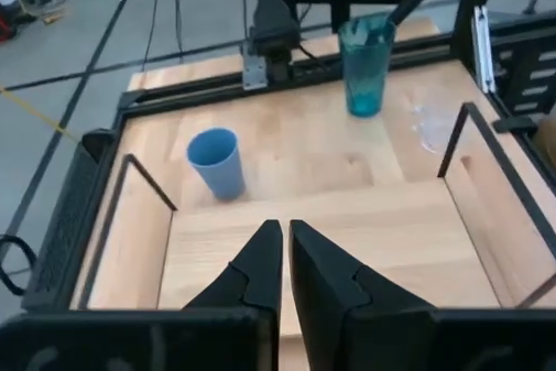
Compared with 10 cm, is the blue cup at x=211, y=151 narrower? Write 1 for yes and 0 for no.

1

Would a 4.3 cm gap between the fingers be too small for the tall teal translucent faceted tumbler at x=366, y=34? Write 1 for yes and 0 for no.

1

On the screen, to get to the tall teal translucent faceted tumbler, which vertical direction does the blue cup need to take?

up

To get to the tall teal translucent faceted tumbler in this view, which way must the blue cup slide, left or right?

right

